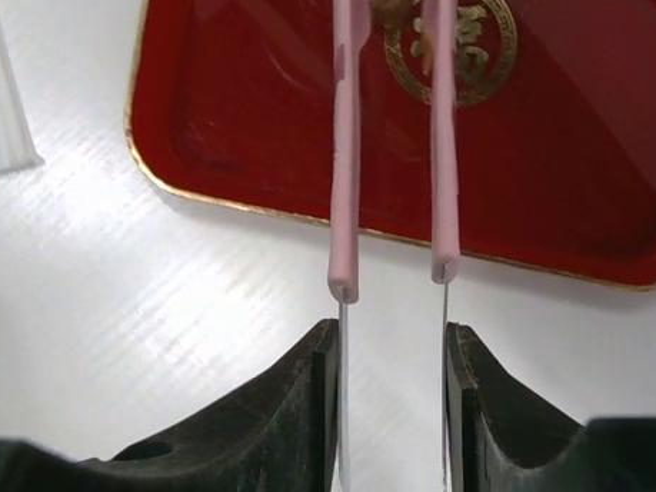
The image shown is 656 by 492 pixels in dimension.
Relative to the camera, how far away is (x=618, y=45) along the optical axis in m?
0.25

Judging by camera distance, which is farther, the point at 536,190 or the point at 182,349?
the point at 182,349

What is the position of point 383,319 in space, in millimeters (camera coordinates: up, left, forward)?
(-33, -25, 273)

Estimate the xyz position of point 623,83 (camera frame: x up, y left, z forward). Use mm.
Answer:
(69, -125, 249)

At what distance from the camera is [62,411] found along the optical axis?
0.30m

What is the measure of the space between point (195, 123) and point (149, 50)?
33 millimetres

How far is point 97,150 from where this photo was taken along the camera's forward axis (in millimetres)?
284

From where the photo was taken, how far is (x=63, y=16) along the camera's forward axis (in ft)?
0.92

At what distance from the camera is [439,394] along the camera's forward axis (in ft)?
0.90

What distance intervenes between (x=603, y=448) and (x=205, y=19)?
269mm

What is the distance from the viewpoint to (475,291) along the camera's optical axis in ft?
0.88

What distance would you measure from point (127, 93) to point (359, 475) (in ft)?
0.62

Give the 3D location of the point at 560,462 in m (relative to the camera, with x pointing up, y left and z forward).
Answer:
(-0.014, -0.015, 0.039)

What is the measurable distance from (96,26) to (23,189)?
7.7 cm

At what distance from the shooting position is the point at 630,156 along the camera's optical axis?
0.823 ft

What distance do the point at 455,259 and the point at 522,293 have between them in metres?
0.13

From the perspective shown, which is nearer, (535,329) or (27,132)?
(535,329)

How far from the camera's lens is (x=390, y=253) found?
271 millimetres

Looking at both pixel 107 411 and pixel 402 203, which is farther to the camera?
pixel 107 411

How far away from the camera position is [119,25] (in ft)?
0.91

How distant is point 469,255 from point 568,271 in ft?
0.14
